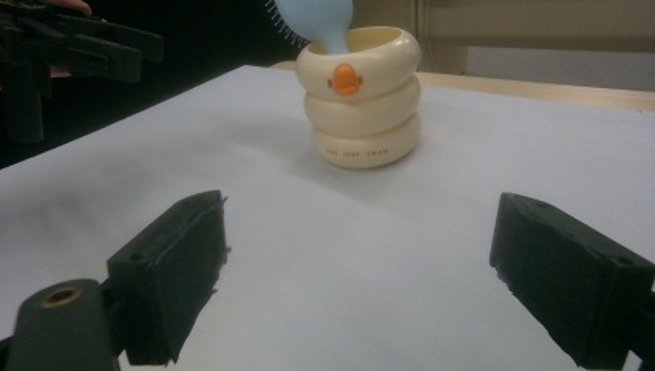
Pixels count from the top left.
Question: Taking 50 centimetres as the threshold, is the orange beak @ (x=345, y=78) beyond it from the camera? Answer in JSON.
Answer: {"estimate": false}

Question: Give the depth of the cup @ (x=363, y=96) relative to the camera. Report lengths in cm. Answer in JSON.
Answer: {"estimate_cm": 25.2}

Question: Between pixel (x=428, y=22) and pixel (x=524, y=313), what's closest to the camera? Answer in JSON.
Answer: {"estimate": "pixel (x=524, y=313)"}

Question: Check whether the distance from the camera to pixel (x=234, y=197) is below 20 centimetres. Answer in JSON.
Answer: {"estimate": false}

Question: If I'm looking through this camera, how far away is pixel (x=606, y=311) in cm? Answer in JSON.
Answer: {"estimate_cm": 6.4}

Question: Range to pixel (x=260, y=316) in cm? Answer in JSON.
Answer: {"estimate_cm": 19.7}

